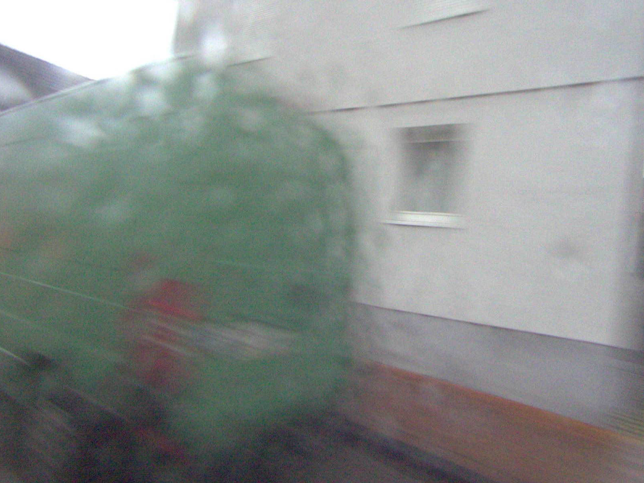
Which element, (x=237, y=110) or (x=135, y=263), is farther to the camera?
(x=237, y=110)

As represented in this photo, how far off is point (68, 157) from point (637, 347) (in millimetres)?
5280

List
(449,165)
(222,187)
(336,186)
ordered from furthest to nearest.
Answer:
(449,165)
(336,186)
(222,187)

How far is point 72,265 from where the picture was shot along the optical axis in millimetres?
2110

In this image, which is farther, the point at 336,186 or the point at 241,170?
the point at 336,186

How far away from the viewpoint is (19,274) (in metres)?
2.49

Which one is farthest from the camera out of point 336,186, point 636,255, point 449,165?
point 449,165

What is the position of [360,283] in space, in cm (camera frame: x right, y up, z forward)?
(30, -31, 306)

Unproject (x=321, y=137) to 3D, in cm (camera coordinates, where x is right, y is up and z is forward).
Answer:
(0, 67, 269)

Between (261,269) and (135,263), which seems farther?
(261,269)

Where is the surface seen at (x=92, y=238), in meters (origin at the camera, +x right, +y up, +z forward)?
(-1.18, 0.01, 2.07)

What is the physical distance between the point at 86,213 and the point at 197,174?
29.4 inches

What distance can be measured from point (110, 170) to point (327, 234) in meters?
1.33

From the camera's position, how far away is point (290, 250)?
2420 mm

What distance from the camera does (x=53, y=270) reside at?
2.22 metres

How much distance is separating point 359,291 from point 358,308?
126mm

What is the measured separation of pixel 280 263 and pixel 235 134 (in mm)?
729

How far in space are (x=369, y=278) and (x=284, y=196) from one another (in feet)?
3.62

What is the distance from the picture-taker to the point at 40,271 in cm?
229

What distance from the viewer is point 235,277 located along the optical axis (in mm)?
2026

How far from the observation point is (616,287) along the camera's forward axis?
157 inches

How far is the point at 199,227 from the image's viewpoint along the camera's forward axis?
187cm

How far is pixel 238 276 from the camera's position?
204cm
